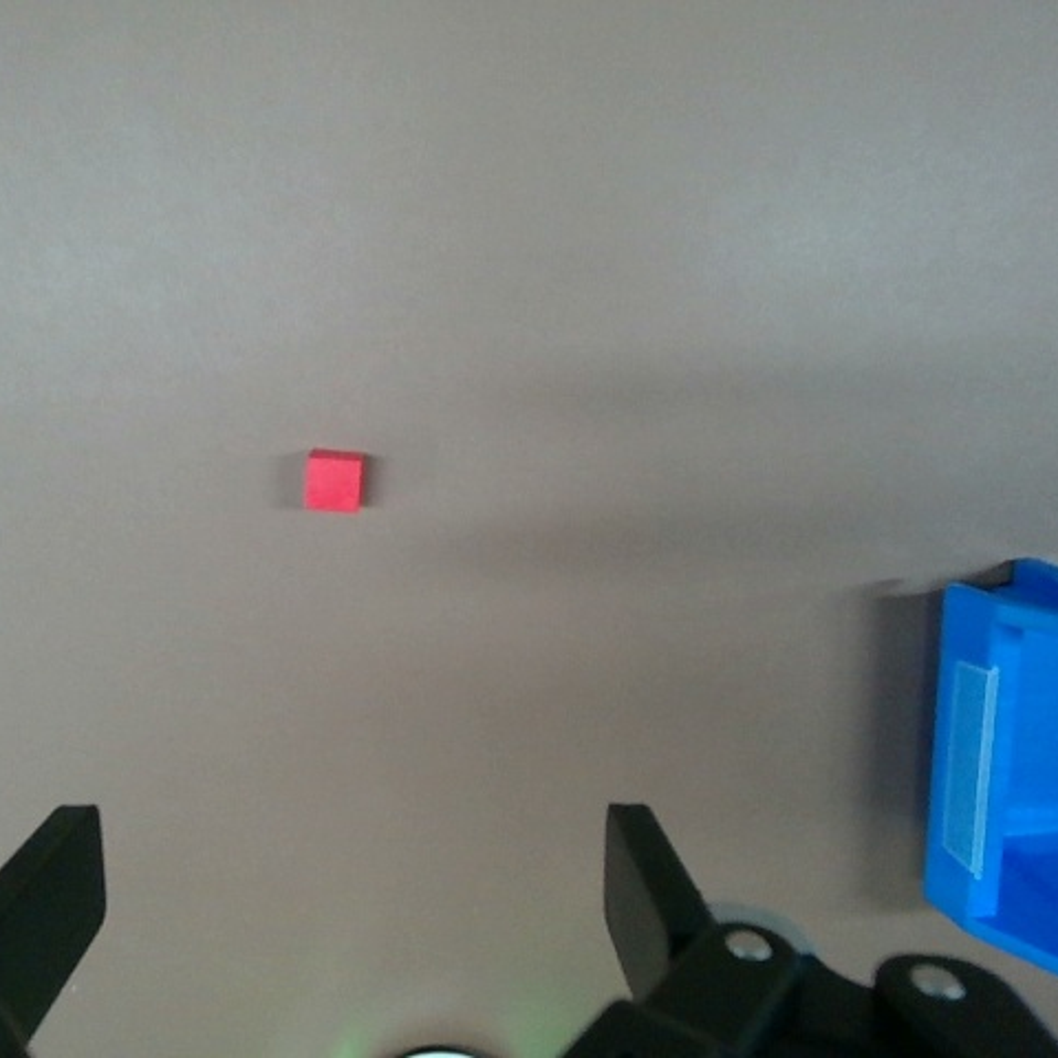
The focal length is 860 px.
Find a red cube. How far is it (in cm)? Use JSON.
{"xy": [331, 472], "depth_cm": 54.7}
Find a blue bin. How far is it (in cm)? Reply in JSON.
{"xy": [1028, 765], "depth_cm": 62.4}
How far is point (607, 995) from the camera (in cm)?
67.0
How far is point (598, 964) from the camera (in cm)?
66.3
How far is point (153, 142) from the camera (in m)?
0.526
